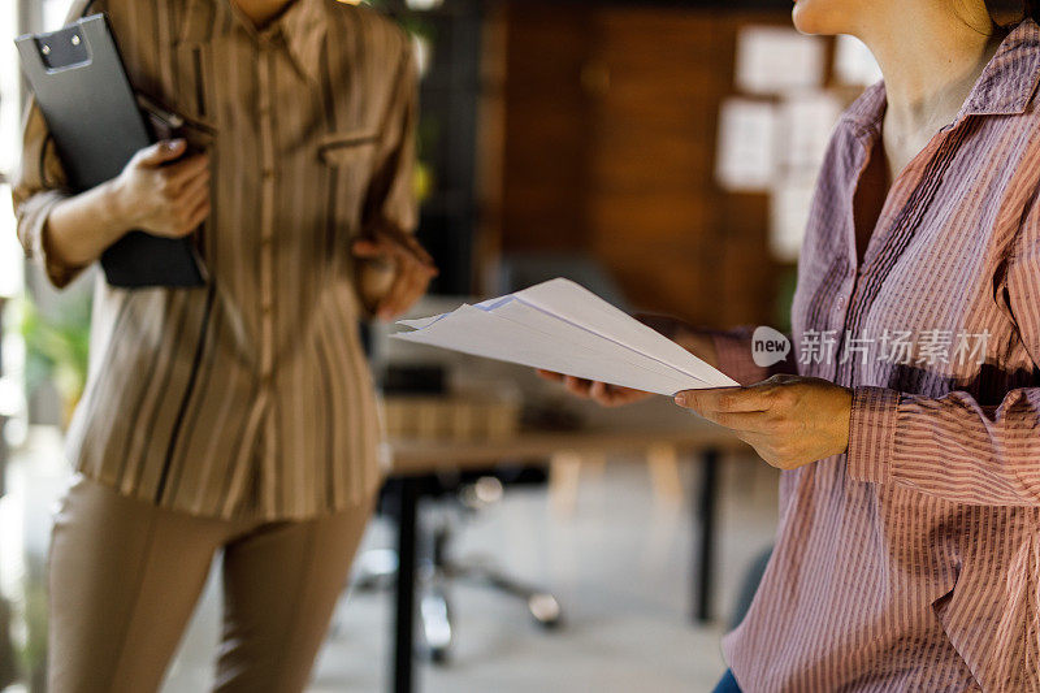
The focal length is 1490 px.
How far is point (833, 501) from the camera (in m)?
1.54
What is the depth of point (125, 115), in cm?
160.0
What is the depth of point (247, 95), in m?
1.71
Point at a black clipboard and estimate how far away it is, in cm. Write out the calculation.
Pixel: (103, 139)
Edge pixels: (59, 30), (163, 285)
Size in pixels = sqrt((163 - 59)^2 + (285 - 30)^2) = 275 px
Actual size ≈ 30.0 cm
Depth = focal length * actual size / size in pixels = 1490 * 30.0 / 275 = 162.5 cm
